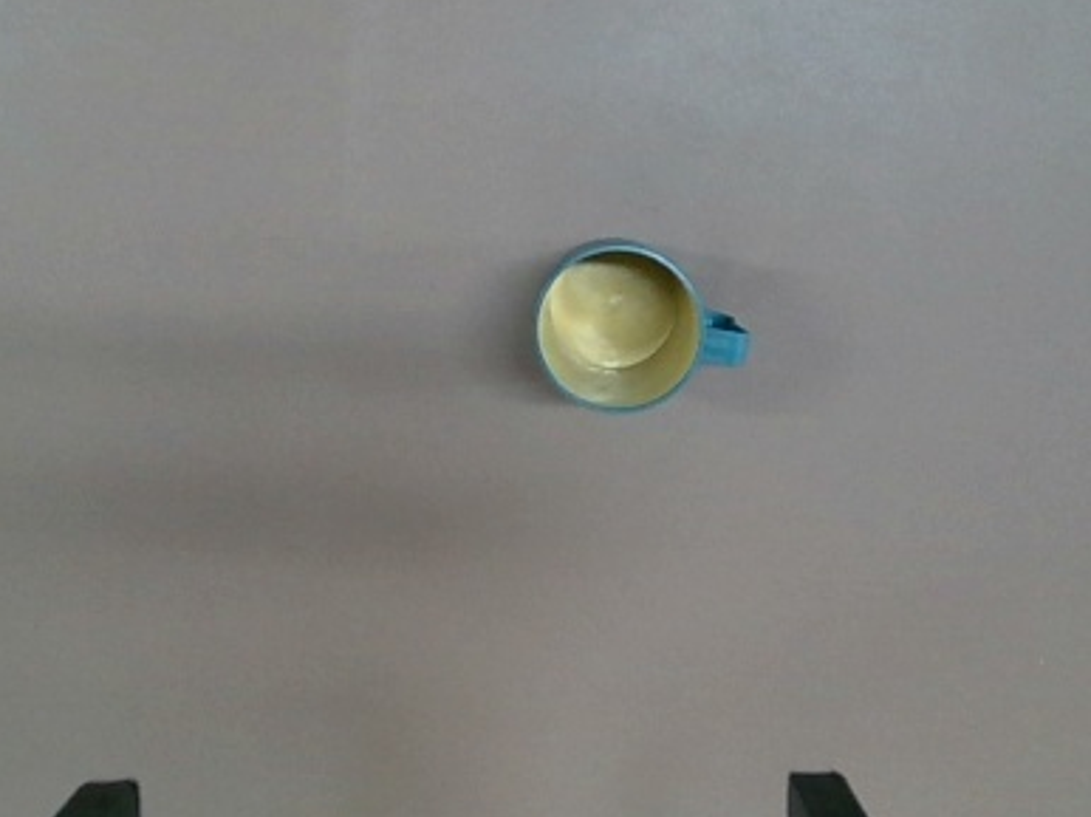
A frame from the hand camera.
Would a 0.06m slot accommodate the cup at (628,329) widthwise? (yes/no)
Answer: no
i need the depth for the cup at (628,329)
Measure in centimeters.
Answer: about 62.0cm
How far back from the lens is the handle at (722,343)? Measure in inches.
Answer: about 23.5in
